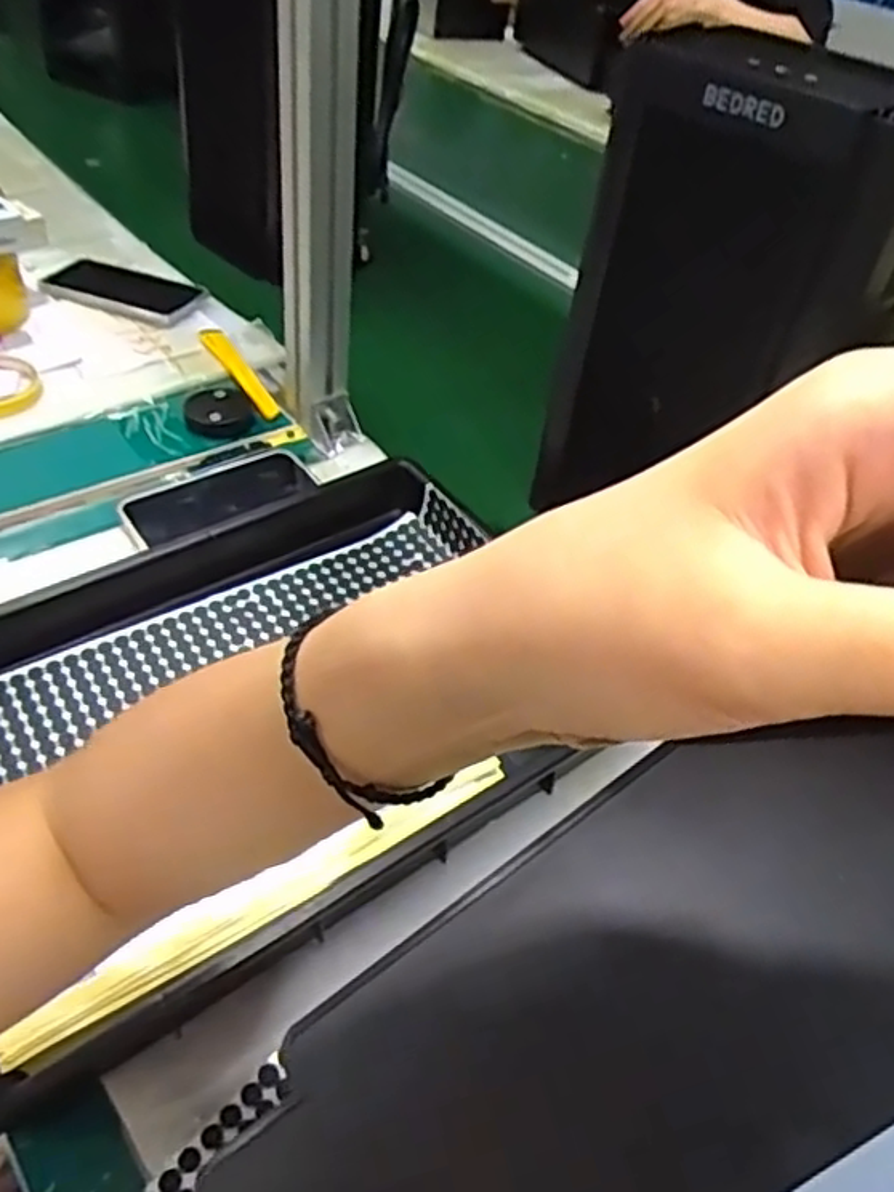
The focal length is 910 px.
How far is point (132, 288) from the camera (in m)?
0.956
